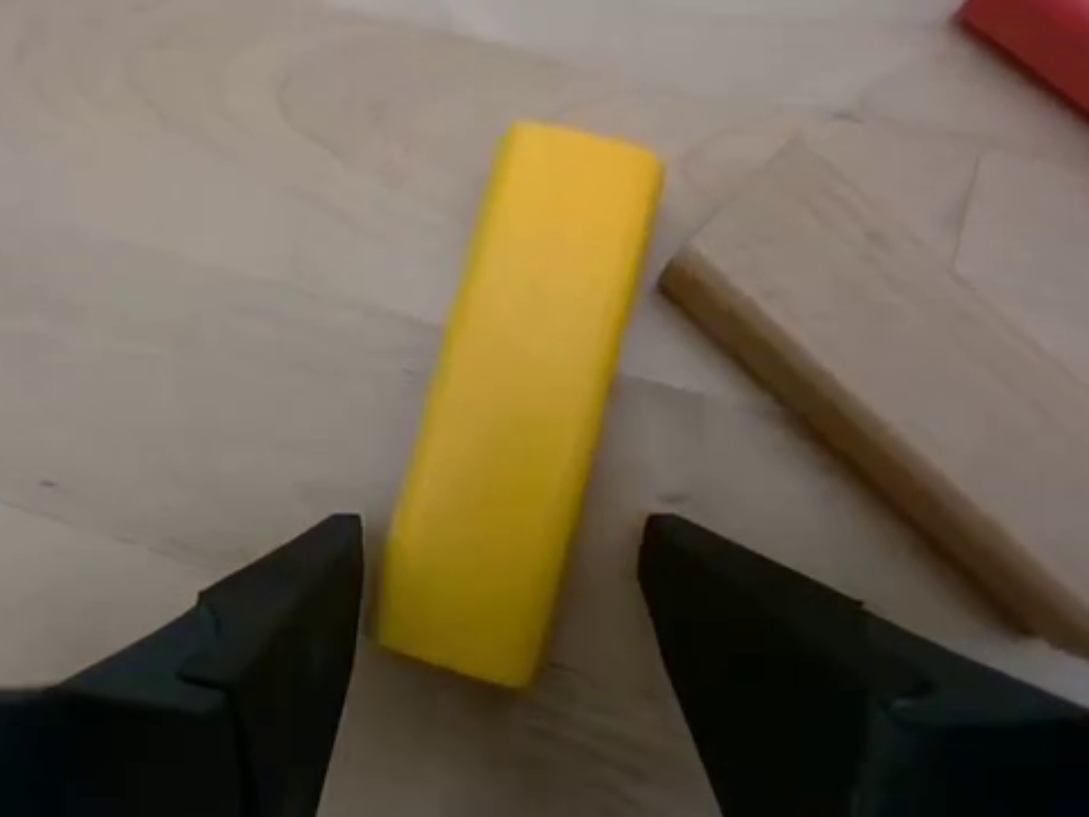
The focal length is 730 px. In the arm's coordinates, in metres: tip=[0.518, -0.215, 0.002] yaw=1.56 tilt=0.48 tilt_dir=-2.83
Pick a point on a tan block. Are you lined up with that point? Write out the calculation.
Tan block: pixel (870, 443)
Going straight down, the gripper lands at: (512, 536)
Gap right in the image ≈ 0.047 m
Gap up in the image ≈ 0.013 m
Image right, in the arm's axes = (cos(yaw), sin(yaw)) = (cos(1.56), sin(1.56)) = (0.011, 1.000)
Image up, in the arm's axes = (-sin(yaw), cos(yaw)) = (-1.000, 0.011)
Move = gap right · image right + gap up · image up = 0.047 · (0.011, 1.000) + 0.013 · (-1.000, 0.011) = (-0.012, 0.047) m
Goal = tip + move = (0.518, -0.215) + (-0.012, 0.047) = (0.506, -0.168) m
Length of the move = √((-0.012)² + 0.047²) = 0.049 m
Lined up (within 0.02 m)? 0.049 ≥ 0.02, so no
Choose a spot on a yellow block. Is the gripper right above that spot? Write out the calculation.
Yellow block: pixel (522, 396)
Going straight down, the gripper lands at: (512, 536)
Gap right in the image ≈ 0.003 m
Gap up in the image ≈ 0.019 m
Image right, in the arm's axes = (cos(yaw), sin(yaw)) = (cos(1.56), sin(1.56)) = (0.011, 1.000)
Image up, in the arm's axes = (-sin(yaw), cos(yaw)) = (-1.000, 0.011)
Move = gap right · image right + gap up · image up = 0.003 · (0.011, 1.000) + 0.019 · (-1.000, 0.011) = (-0.019, 0.003) m
Goal = tip + move = (0.518, -0.215) + (-0.019, 0.003) = (0.499, -0.212) m
Length of the move = √((-0.019)² + 0.003²) = 0.019 m
Lined up (within 0.02 m)? 0.019 < 0.02, so yes
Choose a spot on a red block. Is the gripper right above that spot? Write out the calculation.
Red block: pixel (1074, 53)
Going straight down, the gripper lands at: (512, 536)
Gap right in the image ≈ 0.078 m
Gap up in the image ≈ 0.066 m
Image right, in the arm's axes = (cos(yaw), sin(yaw)) = (cos(1.56), sin(1.56)) = (0.011, 1.000)
Image up, in the arm's axes = (-sin(yaw), cos(yaw)) = (-1.000, 0.011)
Move = gap right · image right + gap up · image up = 0.078 · (0.011, 1.000) + 0.066 · (-1.000, 0.011) = (-0.065, 0.079) m
Goal = tip + move = (0.518, -0.215) + (-0.065, 0.079) = (0.453, -0.136) m
Length of the move = √((-0.065)² + 0.079²) = 0.102 m
Lined up (within 0.02 m)? 0.102 ≥ 0.02, so no
